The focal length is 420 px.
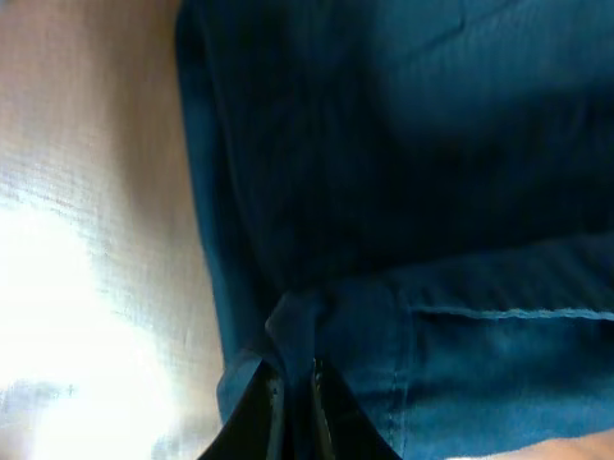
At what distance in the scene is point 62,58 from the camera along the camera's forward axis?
0.142m

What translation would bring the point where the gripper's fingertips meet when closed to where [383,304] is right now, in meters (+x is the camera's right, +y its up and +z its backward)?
(0.036, 0.001, -0.085)

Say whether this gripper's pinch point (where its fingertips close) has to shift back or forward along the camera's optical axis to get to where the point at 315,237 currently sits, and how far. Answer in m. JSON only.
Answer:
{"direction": "forward", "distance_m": 0.095}

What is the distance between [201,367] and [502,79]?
210mm

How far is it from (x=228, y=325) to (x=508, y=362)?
0.456ft

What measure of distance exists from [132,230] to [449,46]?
17.1cm

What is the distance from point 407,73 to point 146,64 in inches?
4.58

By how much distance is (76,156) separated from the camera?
0.152 m

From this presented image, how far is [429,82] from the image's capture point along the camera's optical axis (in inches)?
7.95

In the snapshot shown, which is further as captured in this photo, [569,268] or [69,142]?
[569,268]

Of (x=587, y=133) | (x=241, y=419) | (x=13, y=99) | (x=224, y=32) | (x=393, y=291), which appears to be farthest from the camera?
(x=587, y=133)

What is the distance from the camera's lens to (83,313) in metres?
0.167

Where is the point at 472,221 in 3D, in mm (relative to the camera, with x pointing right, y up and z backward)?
(86, 4, -217)

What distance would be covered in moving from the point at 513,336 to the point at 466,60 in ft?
0.455

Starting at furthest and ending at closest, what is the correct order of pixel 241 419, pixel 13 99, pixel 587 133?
pixel 587 133, pixel 13 99, pixel 241 419

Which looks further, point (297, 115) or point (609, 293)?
point (609, 293)

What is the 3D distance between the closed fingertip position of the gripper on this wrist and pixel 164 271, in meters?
0.100

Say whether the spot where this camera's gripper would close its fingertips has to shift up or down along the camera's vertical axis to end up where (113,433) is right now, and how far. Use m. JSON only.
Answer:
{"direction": "down", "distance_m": 0.059}

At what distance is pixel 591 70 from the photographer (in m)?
0.245

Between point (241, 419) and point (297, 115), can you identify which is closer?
point (241, 419)

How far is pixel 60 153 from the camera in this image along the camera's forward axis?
14.9 centimetres

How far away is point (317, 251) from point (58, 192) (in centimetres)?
10.8

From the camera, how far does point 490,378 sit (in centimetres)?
20.7

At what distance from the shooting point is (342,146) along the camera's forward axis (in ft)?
0.621

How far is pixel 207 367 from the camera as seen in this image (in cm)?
19.5

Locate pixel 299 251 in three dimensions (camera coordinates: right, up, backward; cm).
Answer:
(-0.3, -0.9, -18.7)

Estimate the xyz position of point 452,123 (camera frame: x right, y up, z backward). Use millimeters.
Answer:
(72, 53, -209)
